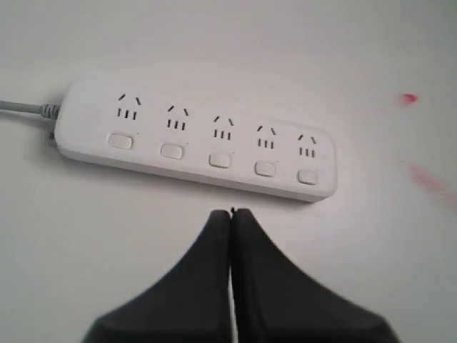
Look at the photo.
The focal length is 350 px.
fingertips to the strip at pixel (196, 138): 18.3 centimetres
